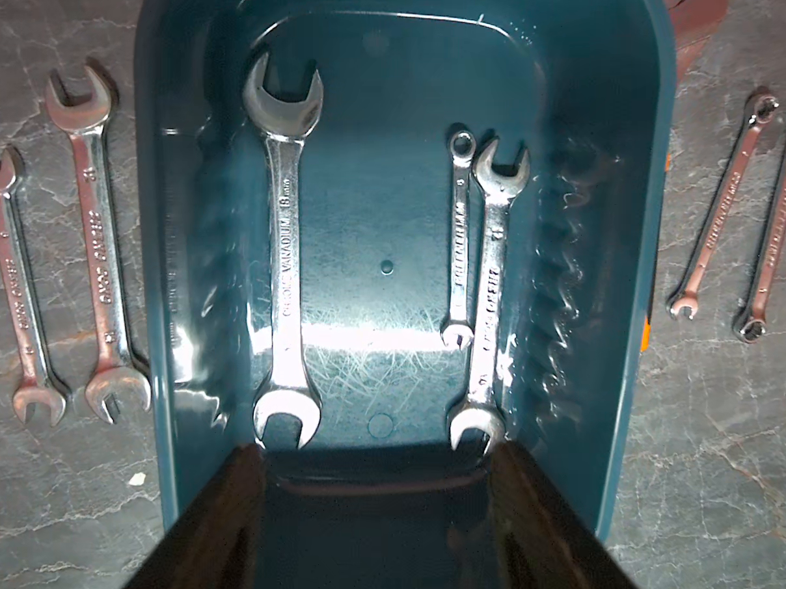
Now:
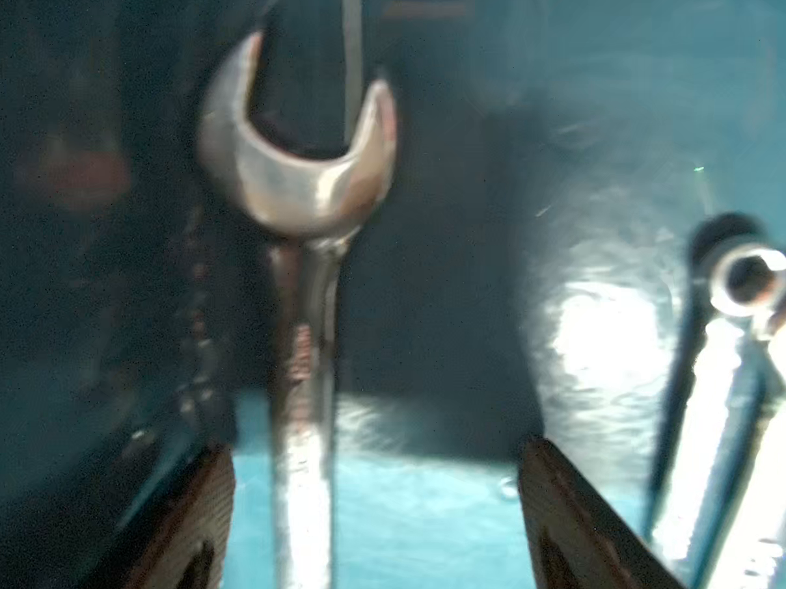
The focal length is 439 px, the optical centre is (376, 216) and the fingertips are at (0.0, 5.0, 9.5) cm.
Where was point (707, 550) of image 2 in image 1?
[477, 266]
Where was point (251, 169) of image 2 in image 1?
[264, 106]
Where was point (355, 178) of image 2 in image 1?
[307, 110]
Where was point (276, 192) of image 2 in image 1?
[274, 116]
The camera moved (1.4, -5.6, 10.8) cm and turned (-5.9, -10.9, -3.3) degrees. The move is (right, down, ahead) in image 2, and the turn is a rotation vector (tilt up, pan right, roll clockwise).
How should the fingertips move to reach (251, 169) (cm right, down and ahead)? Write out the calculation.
Match in image 1: (264, 106)
Lens distortion: small, but non-square pixels can throw off triangulation
Estimated depth ≈ 7.7 cm
Right of the camera = (x - centre x) · depth / focal length = (251 - 376) · 7.7 / 439 = -2.2 cm
Down from the camera = (y - centre y) · depth / focal length = (169 - 216) · 7.7 / 439 = -0.8 cm
From the fingertips = (right, down, depth) - fingertips = (-2.2, -0.8, 7.7) - (0.0, 5.0, 9.5) = (-2.2, -5.8, -1.8) cm
Is that point where the fingertips would close? no
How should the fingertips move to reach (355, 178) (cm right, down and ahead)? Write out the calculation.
Match in image 1: (307, 110)
Lens distortion: small, but non-square pixels can throw off triangulation
Estimated depth ≈ 7.7 cm
Right of the camera = (x - centre x) · depth / focal length = (355 - 376) · 7.7 / 439 = -0.4 cm
Down from the camera = (y - centre y) · depth / focal length = (178 - 216) · 7.7 / 439 = -0.7 cm
From the fingertips = (right, down, depth) - fingertips = (-0.4, -0.7, 7.7) - (0.0, 5.0, 9.5) = (-0.4, -5.7, -1.8) cm
Is that point where the fingertips would close? no
